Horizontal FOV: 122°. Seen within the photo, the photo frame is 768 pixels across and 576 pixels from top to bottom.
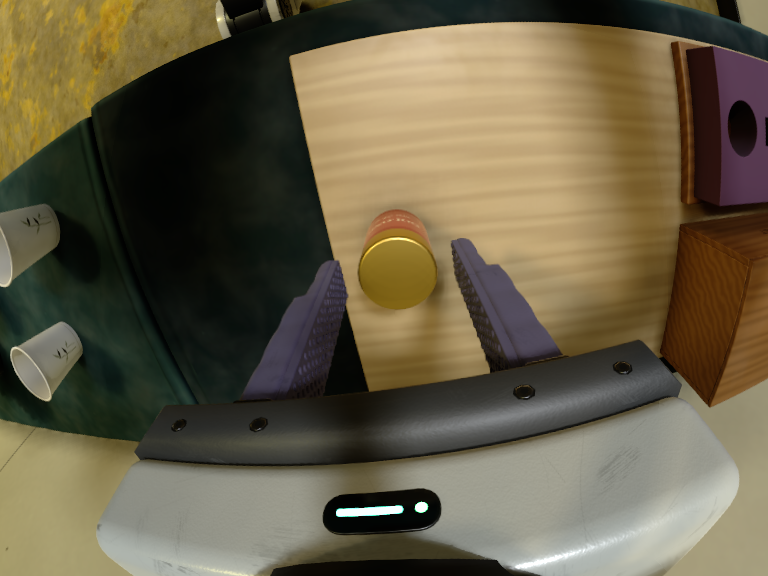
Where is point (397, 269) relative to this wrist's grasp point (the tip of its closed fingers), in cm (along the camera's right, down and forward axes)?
(-0.1, 0.1, -1.1)

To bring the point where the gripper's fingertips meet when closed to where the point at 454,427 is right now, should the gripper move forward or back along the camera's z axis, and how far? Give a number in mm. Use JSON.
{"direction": "back", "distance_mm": 143}

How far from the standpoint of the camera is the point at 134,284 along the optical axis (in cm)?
29.6

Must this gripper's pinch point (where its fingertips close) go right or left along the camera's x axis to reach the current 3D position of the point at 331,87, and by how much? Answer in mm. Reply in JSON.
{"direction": "left", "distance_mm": 44}

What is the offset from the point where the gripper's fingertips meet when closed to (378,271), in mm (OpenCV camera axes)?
(-11, 2, -10)

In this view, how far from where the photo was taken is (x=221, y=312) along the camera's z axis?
0.999 feet

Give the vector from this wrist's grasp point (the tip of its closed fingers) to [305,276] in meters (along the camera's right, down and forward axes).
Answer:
(-0.072, 0.002, 0.080)

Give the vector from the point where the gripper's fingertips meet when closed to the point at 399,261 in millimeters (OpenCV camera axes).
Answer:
(0, -3, -13)

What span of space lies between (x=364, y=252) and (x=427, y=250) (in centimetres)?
3.4

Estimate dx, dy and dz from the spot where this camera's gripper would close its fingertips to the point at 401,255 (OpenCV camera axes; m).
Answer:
(0.001, -0.006, -0.014)

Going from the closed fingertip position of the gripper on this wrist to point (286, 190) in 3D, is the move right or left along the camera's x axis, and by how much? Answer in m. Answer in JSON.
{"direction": "left", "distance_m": 0.082}

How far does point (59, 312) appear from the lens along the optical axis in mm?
316

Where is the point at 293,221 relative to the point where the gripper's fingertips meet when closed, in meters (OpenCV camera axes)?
(-0.078, -0.040, 0.061)

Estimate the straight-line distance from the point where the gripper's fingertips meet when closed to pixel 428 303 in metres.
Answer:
0.086

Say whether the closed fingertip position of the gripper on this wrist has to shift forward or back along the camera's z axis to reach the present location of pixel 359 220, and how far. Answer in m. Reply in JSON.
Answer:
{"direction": "forward", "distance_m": 0.052}

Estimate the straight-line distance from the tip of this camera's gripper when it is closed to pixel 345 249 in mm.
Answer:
74

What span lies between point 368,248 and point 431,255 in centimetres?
3.4

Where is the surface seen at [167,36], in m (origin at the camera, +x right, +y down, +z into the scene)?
(-0.667, -0.775, 0.781)

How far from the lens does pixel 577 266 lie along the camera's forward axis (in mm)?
268

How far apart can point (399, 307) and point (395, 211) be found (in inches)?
3.00
